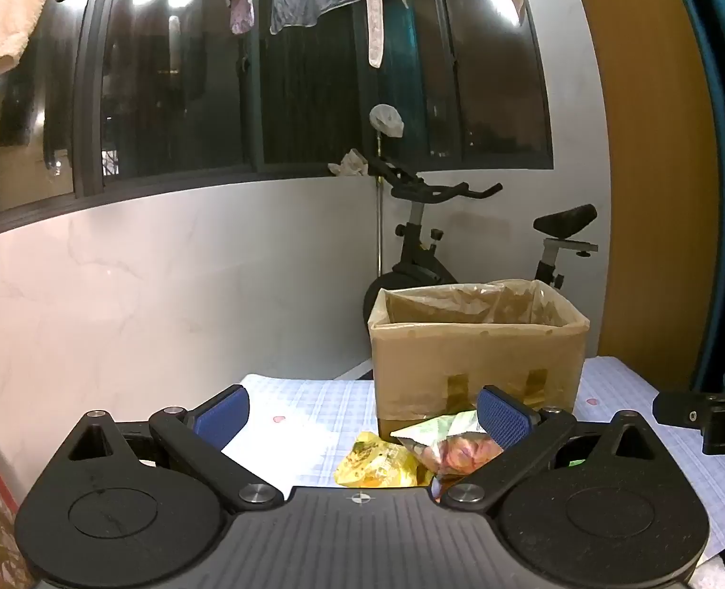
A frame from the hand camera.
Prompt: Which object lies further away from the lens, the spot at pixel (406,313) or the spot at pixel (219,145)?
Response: The spot at pixel (219,145)

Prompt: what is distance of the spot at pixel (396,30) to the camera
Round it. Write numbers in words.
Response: One hundred sixty-six centimetres

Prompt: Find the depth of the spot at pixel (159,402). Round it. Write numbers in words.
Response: One hundred five centimetres

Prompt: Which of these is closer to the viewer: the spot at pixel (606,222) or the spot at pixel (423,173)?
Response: The spot at pixel (606,222)

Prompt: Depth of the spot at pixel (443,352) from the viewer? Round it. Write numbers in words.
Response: Forty-three centimetres

